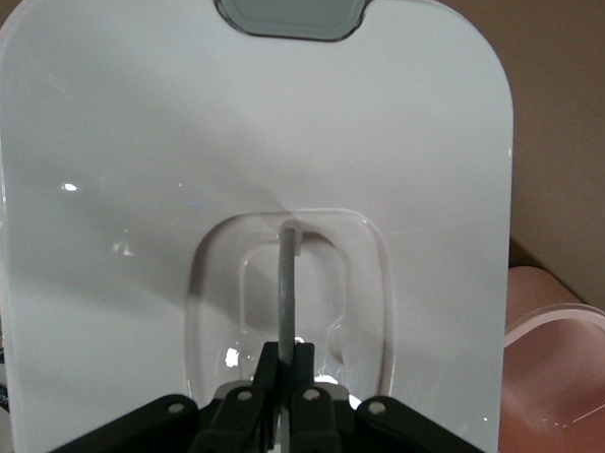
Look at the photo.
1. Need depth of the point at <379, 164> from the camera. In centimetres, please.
17.9 cm
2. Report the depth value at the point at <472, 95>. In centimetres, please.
18.2 cm
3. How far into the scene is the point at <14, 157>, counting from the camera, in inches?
6.0 in
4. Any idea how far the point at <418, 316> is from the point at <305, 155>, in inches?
3.7 in
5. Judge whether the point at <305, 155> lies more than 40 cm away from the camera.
no
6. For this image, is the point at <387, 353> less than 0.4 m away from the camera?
yes
